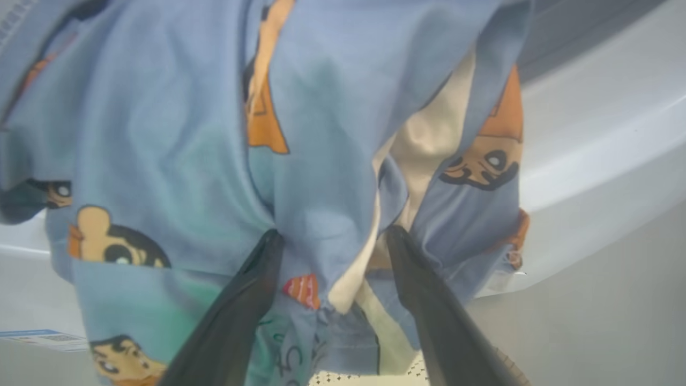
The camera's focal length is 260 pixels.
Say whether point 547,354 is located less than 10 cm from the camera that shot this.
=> no
